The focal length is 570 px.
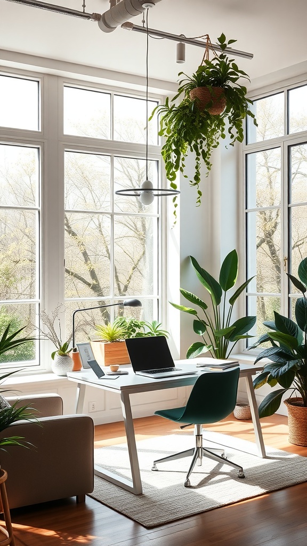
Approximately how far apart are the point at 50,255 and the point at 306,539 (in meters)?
3.28

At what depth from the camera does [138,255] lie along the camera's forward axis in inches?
233

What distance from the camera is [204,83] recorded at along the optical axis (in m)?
3.74

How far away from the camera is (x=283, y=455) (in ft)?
14.3

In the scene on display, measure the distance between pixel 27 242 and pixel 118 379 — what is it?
1.90 metres

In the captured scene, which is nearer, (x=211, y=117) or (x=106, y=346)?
(x=211, y=117)

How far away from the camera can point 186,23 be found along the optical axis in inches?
170

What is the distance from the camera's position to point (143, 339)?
13.8 feet

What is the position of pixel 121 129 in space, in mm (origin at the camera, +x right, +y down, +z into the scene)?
(-319, -1441, 5773)

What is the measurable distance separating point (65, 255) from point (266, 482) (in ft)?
9.04

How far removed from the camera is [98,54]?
498 cm

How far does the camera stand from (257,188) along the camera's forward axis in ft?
19.8

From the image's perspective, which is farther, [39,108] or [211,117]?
[39,108]

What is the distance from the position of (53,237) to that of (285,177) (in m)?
2.32

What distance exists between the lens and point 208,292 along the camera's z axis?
6137 millimetres

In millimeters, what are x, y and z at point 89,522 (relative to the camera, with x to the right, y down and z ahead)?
(-357, 1399, 3219)

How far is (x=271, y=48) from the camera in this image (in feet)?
15.9

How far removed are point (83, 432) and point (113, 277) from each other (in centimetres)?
245

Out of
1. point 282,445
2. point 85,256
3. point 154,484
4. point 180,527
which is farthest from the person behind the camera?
point 85,256

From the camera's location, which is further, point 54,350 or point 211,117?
point 54,350

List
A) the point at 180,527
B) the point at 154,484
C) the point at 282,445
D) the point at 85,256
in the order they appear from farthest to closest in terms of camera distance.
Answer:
the point at 85,256 → the point at 282,445 → the point at 154,484 → the point at 180,527

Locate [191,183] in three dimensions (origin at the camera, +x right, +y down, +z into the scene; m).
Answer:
(0.28, -0.66, 4.22)

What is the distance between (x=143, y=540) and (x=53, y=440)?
2.52 ft
